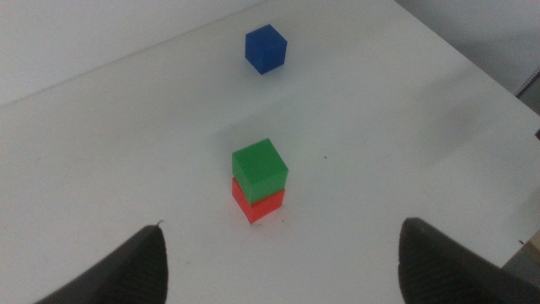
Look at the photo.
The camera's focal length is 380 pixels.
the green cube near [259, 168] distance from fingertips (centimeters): 31.5
